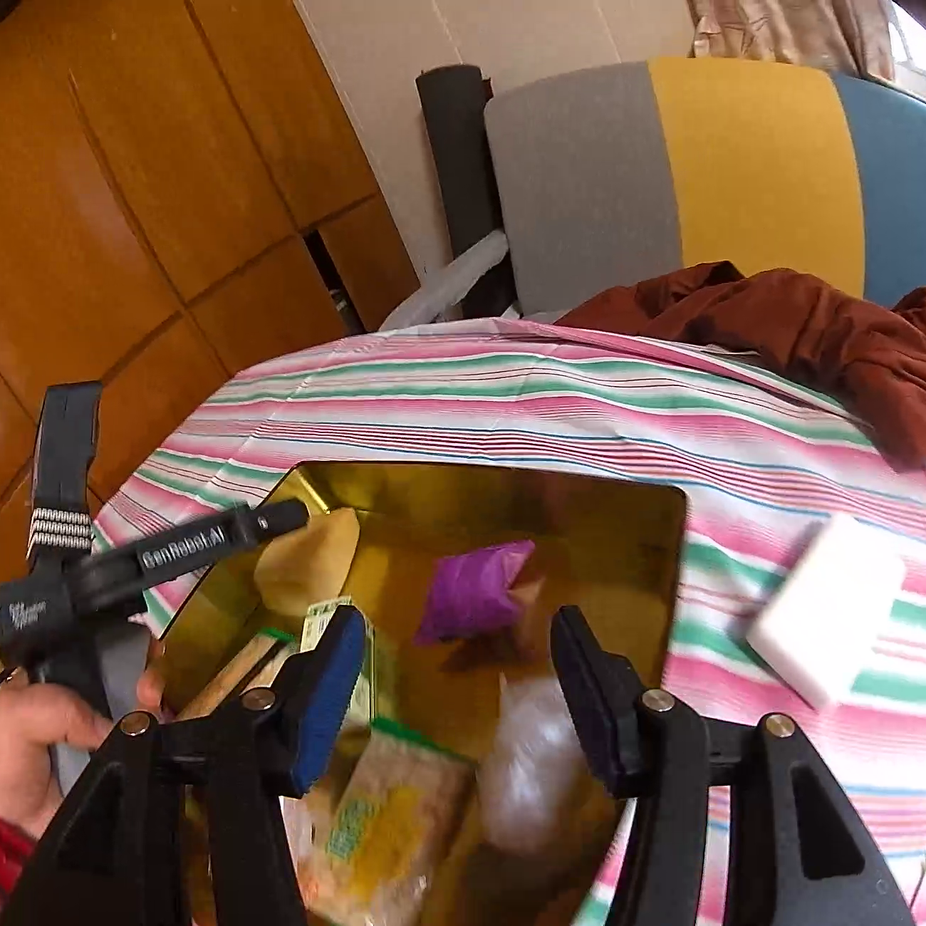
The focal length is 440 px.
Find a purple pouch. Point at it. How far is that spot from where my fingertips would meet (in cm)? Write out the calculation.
Where the fingertips would meet: pixel (459, 617), depth ≈ 12.9 cm
Purple pouch: pixel (468, 599), depth ≈ 20.8 cm
Ahead = object depth - fingertip depth = 20.8 - 12.9 = 7.9 cm
Right of the fingertips ≈ 0.5 cm
Down from the fingertips ≈ 1.3 cm
Total distance = sqrt(ahead^2 + right^2 + down^2) = sqrt(7.9^2 + 0.5^2 + 1.3^2) = 8.0 cm
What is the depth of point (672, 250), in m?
0.66
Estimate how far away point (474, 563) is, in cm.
21.8
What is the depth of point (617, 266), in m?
0.74
